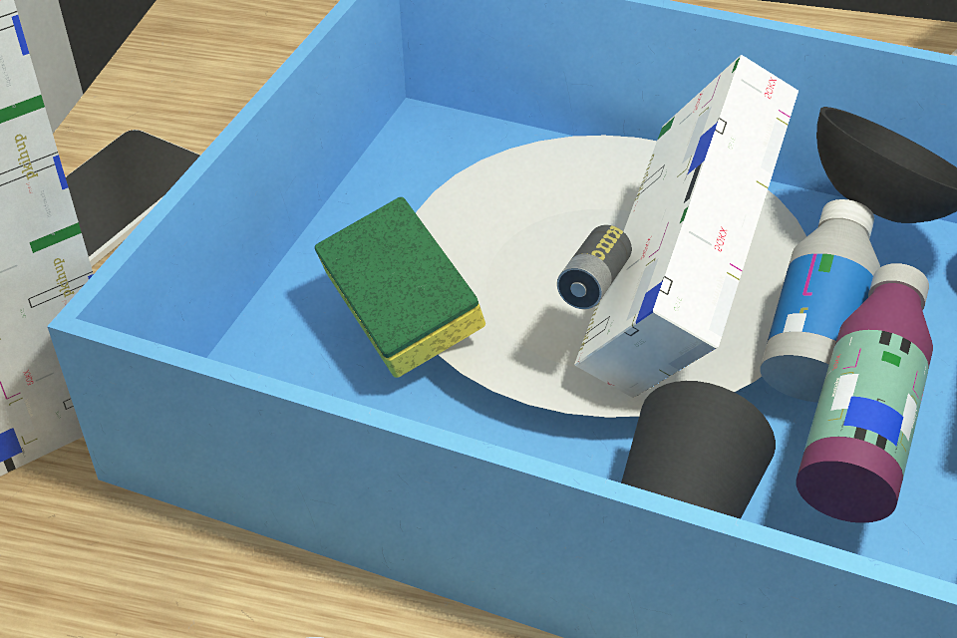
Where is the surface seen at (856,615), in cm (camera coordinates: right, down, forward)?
(16.2, 12.7, 59.5)

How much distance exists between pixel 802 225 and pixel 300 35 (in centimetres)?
42.9

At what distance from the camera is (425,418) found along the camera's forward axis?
801 millimetres

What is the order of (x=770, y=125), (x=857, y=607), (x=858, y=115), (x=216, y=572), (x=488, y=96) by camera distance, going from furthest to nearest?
(x=488, y=96)
(x=858, y=115)
(x=770, y=125)
(x=216, y=572)
(x=857, y=607)

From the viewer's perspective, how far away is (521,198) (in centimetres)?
92.5

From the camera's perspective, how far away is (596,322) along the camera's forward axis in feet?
2.56

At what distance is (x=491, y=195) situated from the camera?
3.021ft

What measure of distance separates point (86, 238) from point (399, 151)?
223 millimetres

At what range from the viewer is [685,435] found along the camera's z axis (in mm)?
696

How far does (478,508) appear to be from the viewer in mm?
653

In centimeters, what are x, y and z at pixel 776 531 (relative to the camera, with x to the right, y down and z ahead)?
(12.7, 9.1, 59.4)

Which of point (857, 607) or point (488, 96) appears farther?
point (488, 96)

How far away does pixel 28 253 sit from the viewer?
70.4 cm

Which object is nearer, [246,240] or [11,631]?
[11,631]

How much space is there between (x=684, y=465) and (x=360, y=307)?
0.713 ft

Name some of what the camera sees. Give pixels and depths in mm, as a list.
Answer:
- sponge (400, 286): 800 mm
- battery (594, 267): 746 mm

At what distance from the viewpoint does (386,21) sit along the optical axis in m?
0.96

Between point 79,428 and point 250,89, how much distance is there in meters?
0.35
